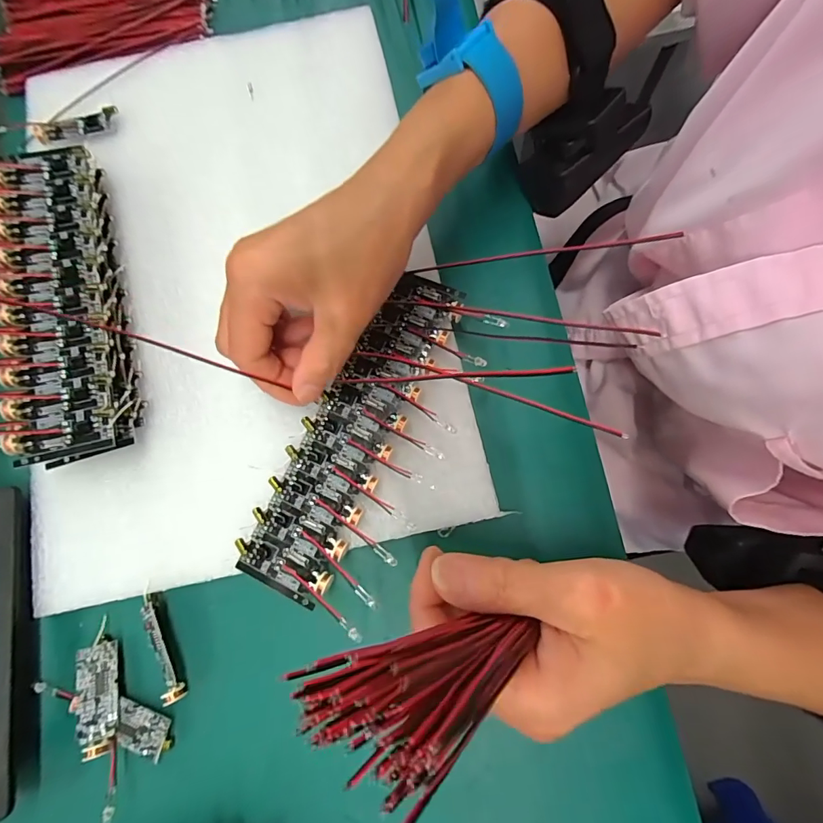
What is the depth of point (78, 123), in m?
0.26
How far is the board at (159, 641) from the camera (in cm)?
20.1
